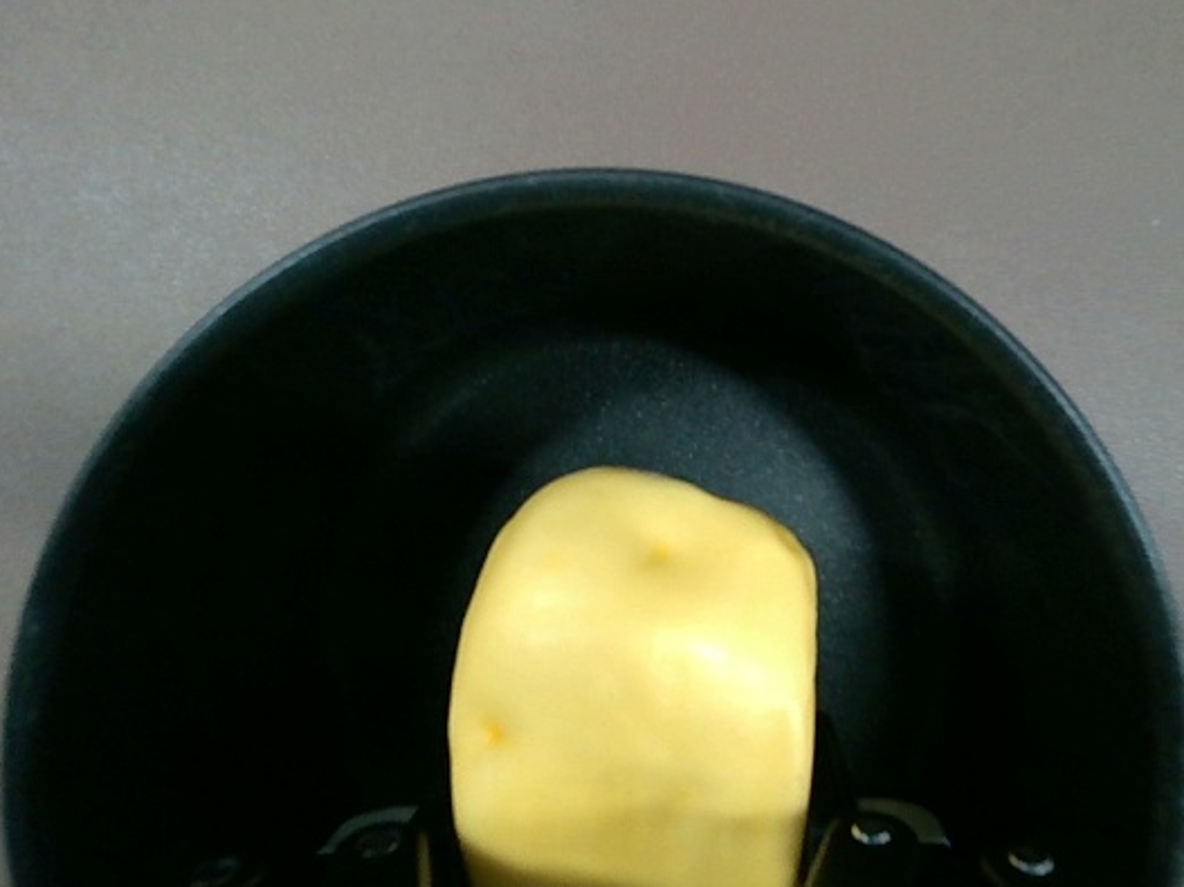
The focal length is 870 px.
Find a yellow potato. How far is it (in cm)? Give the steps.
Location: (636, 717)
Edge pixels: (450, 721), (814, 721)
Span in the image = 814 - 450 = 364 px
Real span ≈ 5.0 cm
Depth = focal length · real span / span in the image = 870 · 5.0 / 364 = 12.0 cm
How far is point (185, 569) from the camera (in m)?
0.150
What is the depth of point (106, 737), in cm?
13.4
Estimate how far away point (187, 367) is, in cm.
12.5
